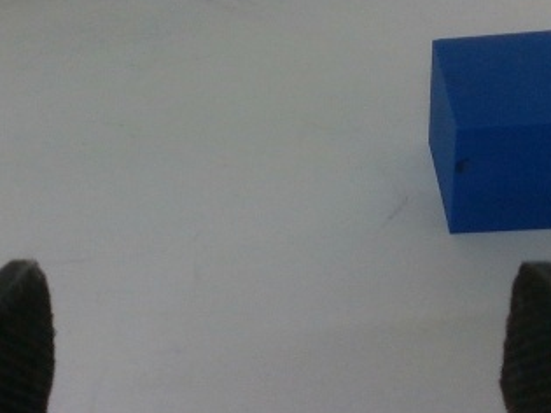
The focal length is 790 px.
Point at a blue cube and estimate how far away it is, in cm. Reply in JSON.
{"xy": [523, 130], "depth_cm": 25.5}
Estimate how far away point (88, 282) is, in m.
0.290
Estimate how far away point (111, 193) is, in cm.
32.4
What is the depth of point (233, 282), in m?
0.282
